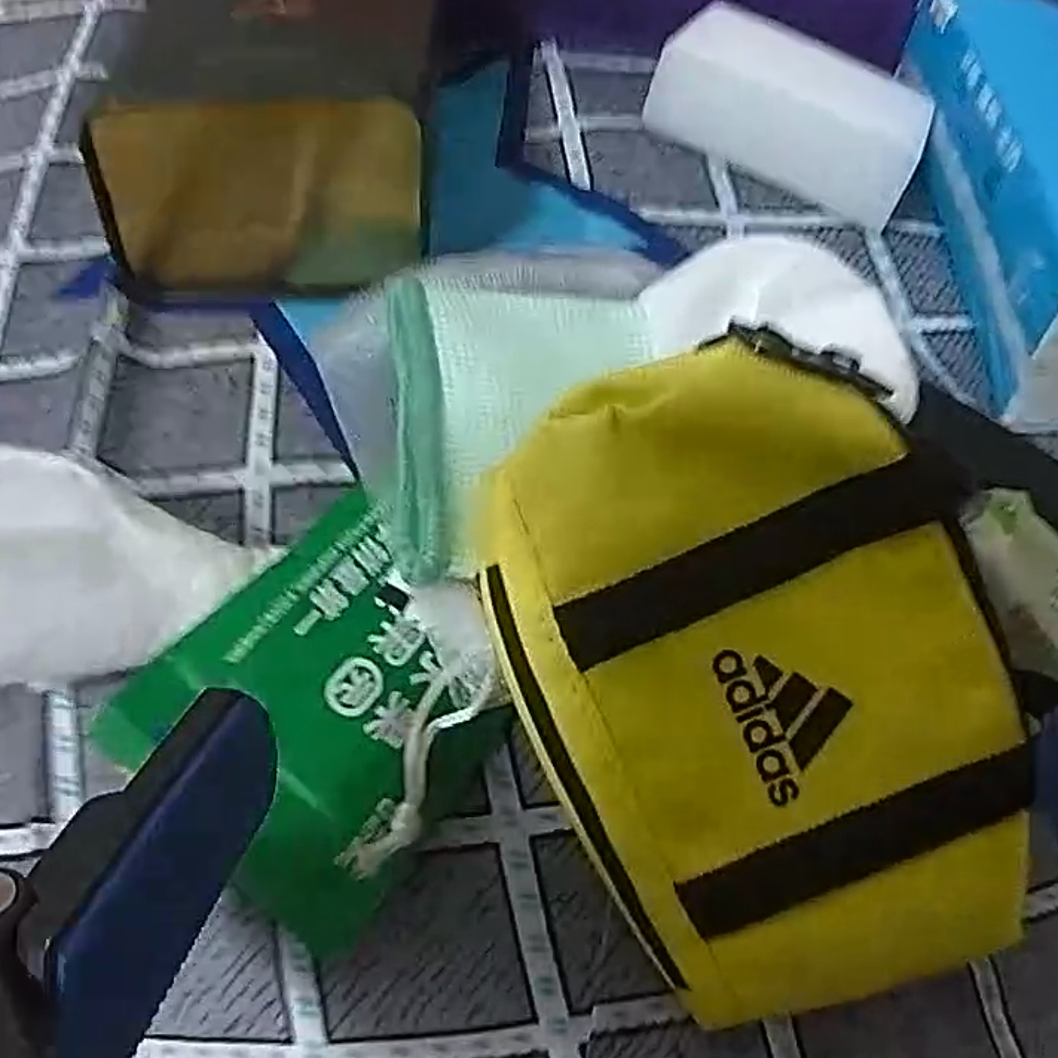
The white tissue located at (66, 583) or the yellow pouch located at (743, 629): which is wider in real life? -> the yellow pouch
For the green packet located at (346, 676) to end up at the white tissue, does it shift right or left? -> left
hey, in this photo is the yellow pouch on the left or right side of the white tissue? -> right
